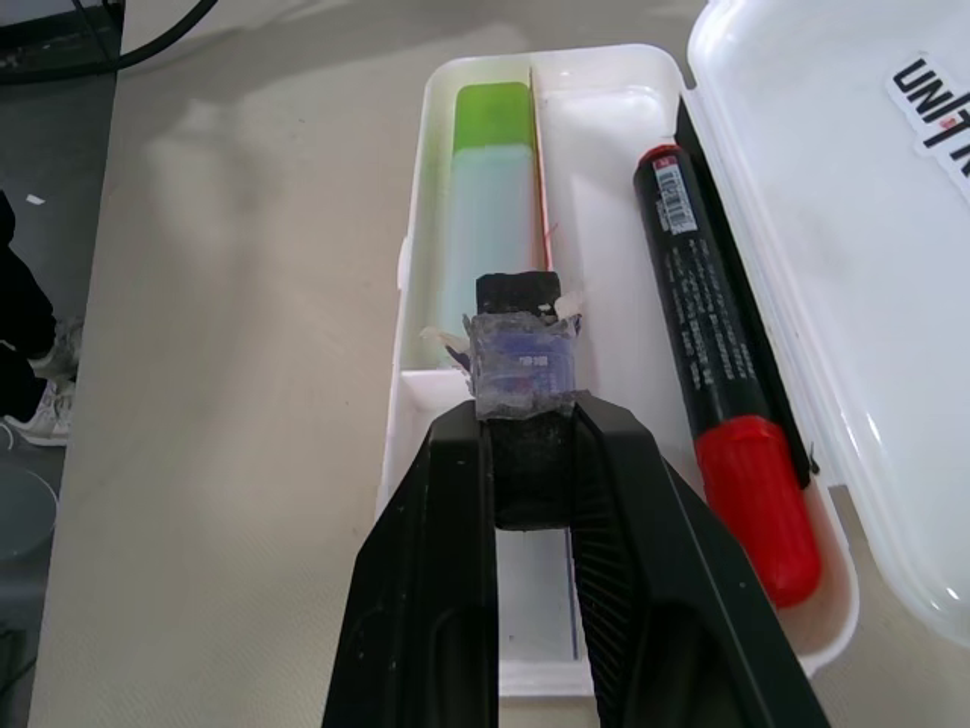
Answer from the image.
I need the width of the red marker.
Answer: 0.7 inches
How far off is the red marker from whoever took this picture?
Answer: 4.8 inches
